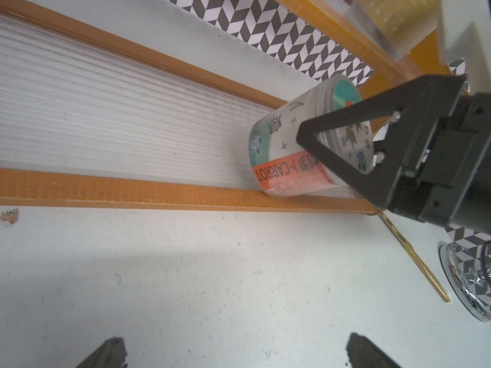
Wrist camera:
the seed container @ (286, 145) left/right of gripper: Right.
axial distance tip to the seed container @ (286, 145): 0.141 metres.
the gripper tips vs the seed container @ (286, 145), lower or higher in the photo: Lower.
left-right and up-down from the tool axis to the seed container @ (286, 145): Right: 0.058 metres, up: 0.041 metres.
